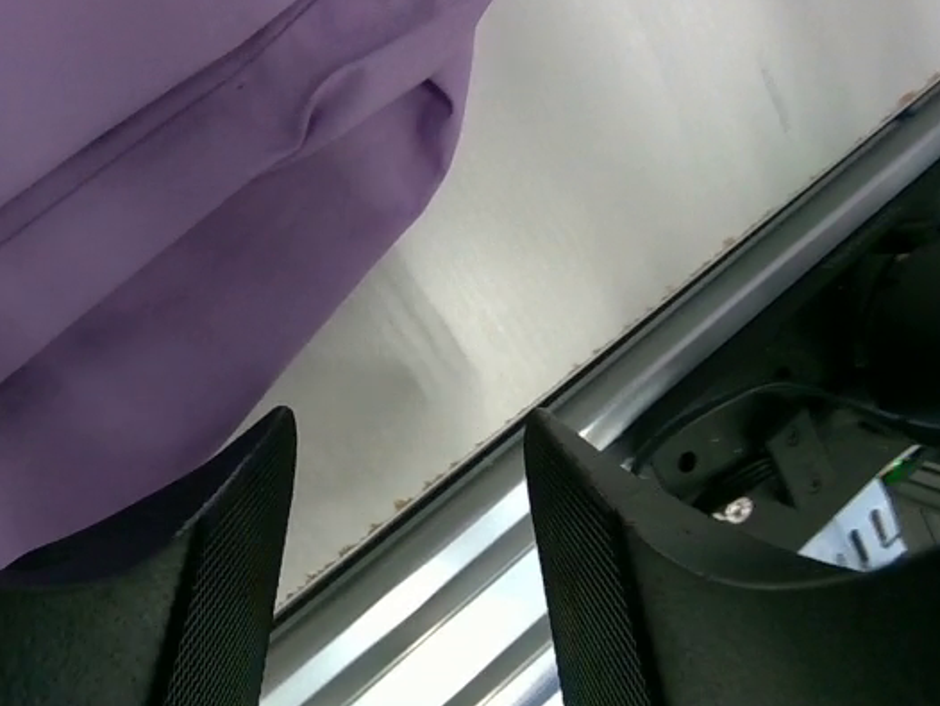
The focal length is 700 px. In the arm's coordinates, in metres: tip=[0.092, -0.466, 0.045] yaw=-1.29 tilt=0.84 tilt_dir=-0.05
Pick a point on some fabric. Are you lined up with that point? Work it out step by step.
Fabric: at (145, 136)
Where the gripper would land if it went straight down: (370, 409)
Offset right in the picture ≈ -0.050 m
Offset up in the picture ≈ 0.060 m
Picture right, in the arm's axes = (cos(yaw), sin(yaw)) = (cos(-1.29), sin(-1.29)) = (0.277, -0.961)
Picture up, in the arm's axes = (-sin(yaw), cos(yaw)) = (0.961, 0.277)
Move = offset right × picture right + offset up × picture up = -0.050 × (0.277, -0.961) + 0.060 × (0.961, 0.277) = (0.044, 0.065) m
Goal = tip + move = (0.092, -0.466) + (0.044, 0.065) = (0.136, -0.401) m
Distance to move = √(0.044² + 0.065²) = 0.078 m
Lined up (within 0.02 m)? 0.078 ≥ 0.02, so no
